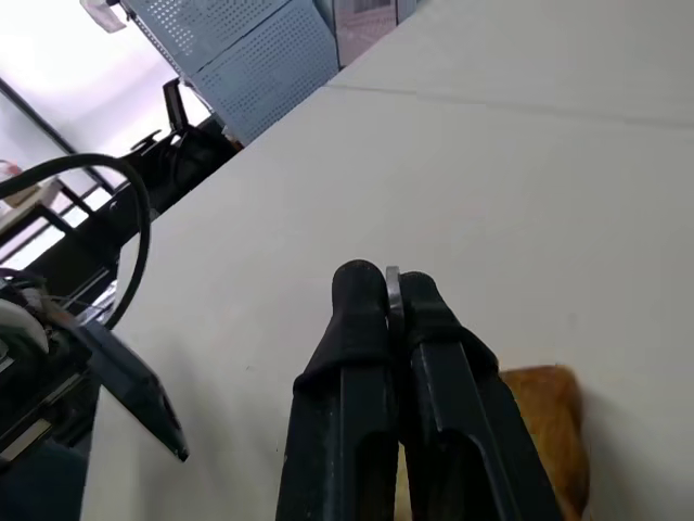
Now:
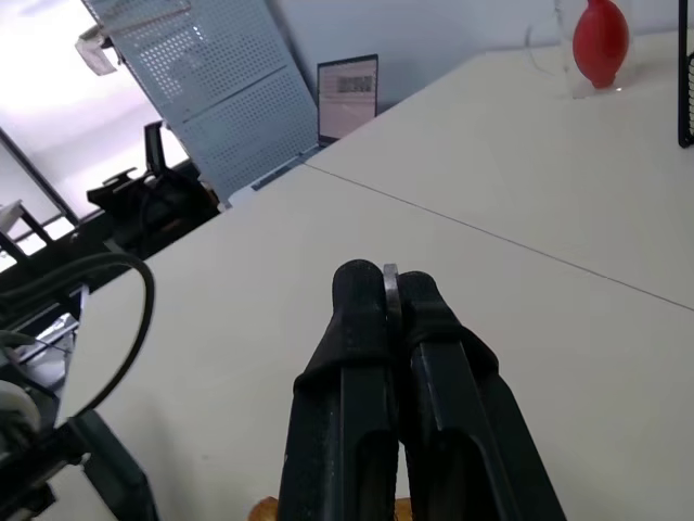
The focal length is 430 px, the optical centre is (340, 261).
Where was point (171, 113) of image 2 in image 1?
[185, 62]
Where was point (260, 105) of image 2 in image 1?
[275, 43]
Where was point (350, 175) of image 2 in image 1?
[372, 88]
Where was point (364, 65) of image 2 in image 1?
out of view
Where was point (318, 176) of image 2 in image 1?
[338, 96]
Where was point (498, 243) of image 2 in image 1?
[548, 122]
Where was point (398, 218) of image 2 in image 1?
[428, 119]
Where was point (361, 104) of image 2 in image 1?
[381, 23]
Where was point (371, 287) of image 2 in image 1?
on the gripper
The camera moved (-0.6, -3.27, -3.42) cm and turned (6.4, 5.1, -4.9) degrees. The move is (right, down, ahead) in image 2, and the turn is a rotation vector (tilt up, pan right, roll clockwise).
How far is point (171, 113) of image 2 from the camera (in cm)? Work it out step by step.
In image 1: (185, 62)
Lens distortion: small
With the camera's turn undone = (185, 62) rotated by (-6.4, -5.1, 4.9) degrees = (164, 98)
Shift in y = 98 - 113 = -15 px
Pixels from centre = 98 - 261 = -163 px
Depth = (focal length · move down - pixels from centre · move ahead) / shift = (430 · (-3.27) - (-163) · (-3.42)) / (-15) = (-1406.1 - 557.46) / (-15) = -1963.56 / (-15) = 130.9 cm
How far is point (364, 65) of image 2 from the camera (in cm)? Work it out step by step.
In image 1: out of view, so can't triangulate
Depth by eye ≈ 92.6 cm
